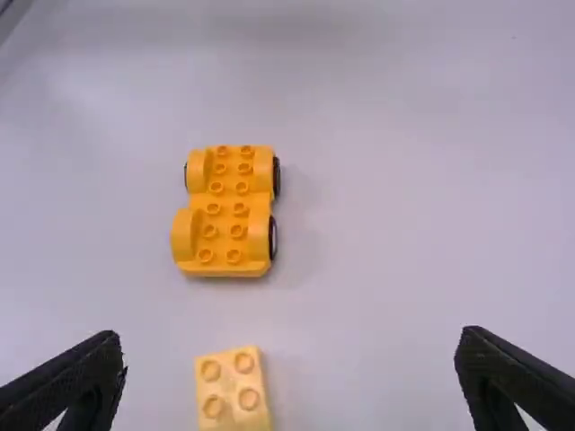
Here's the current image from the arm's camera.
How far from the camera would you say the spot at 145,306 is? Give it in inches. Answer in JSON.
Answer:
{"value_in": 8.2}
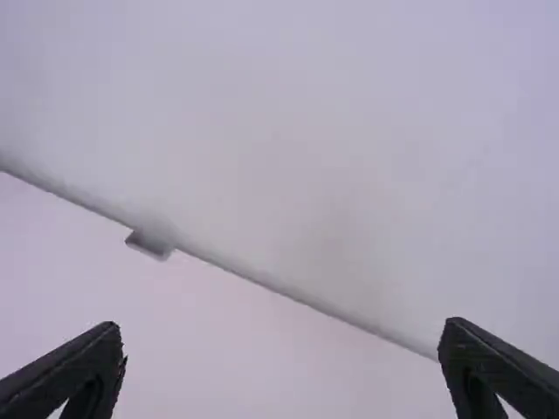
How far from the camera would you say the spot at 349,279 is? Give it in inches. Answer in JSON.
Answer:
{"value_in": 19.7}
